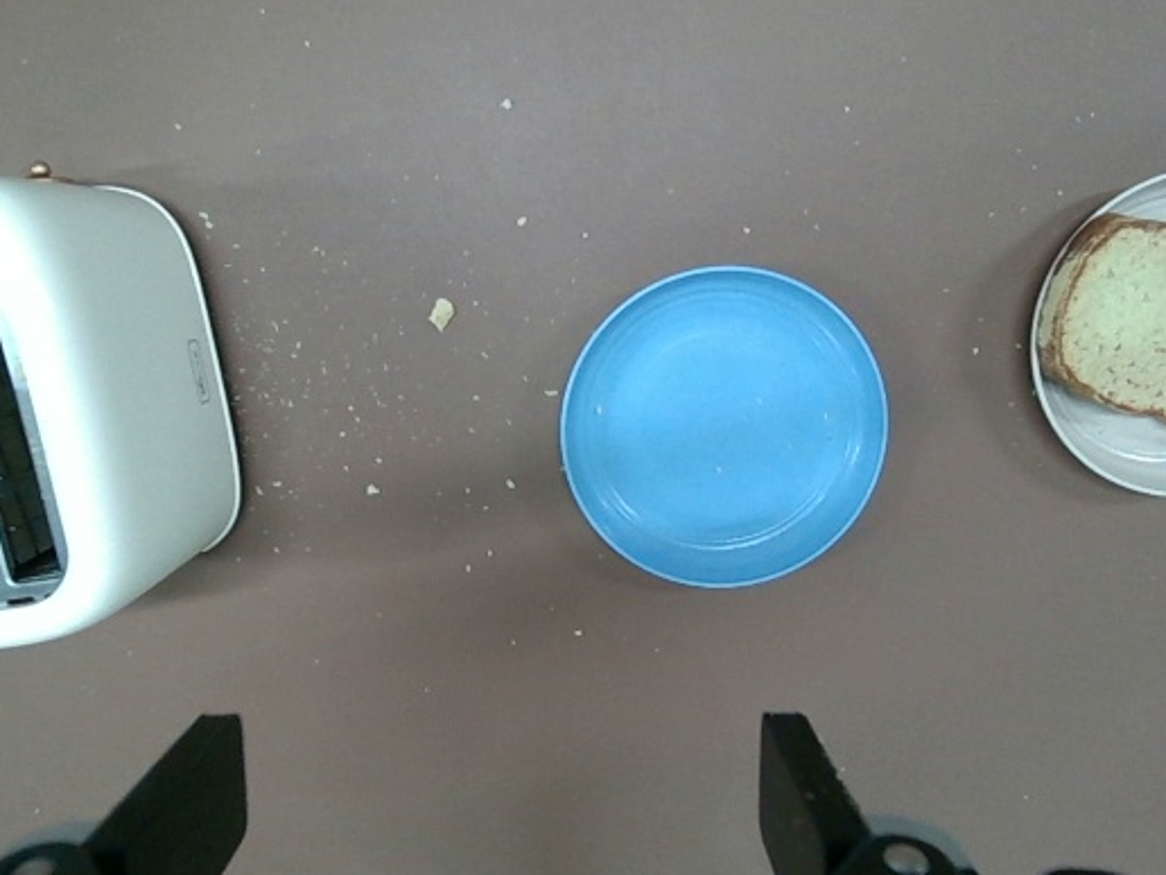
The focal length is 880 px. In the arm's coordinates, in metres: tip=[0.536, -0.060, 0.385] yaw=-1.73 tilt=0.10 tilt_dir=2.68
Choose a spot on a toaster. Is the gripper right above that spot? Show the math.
Toaster: at (44, 301)
Going straight down, the gripper lands at: (563, 383)
Gap right in the picture ≈ -0.226 m
Gap up in the picture ≈ 0.069 m
Picture right, in the arm's axes = (cos(yaw), sin(yaw)) = (cos(-1.73), sin(-1.73)) = (-0.159, -0.987)
Picture up, in the arm's axes = (-sin(yaw), cos(yaw)) = (0.987, -0.159)
Move = gap right × picture right + gap up × picture up = -0.226 × (-0.159, -0.987) + 0.069 × (0.987, -0.159) = (0.104, 0.212) m
Target = tip + move = (0.536, -0.060) + (0.104, 0.212) = (0.640, 0.152) m
Distance to move = √(0.104² + 0.212²) = 0.236 m
Lined up (within 0.02 m)? 0.236 ≥ 0.02, so no
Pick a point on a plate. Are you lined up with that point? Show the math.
Plate: at (726, 419)
Going straight down, the gripper lands at: (563, 383)
Gap right in the picture ≈ 0.102 m
Gap up in the picture ≈ -0.023 m
Picture right, in the arm's axes = (cos(yaw), sin(yaw)) = (cos(-1.73), sin(-1.73)) = (-0.159, -0.987)
Picture up, in the arm's axes = (-sin(yaw), cos(yaw)) = (0.987, -0.159)
Move = gap right × picture right + gap up × picture up = 0.102 × (-0.159, -0.987) + (-0.023) × (0.987, -0.159) = (-0.039, -0.097) m
Target = tip + move = (0.536, -0.060) + (-0.039, -0.097) = (0.497, -0.157) m
Distance to move = √((-0.039)² + (-0.097)²) = 0.105 m
Lined up (within 0.02 m)? 0.105 ≥ 0.02, so no
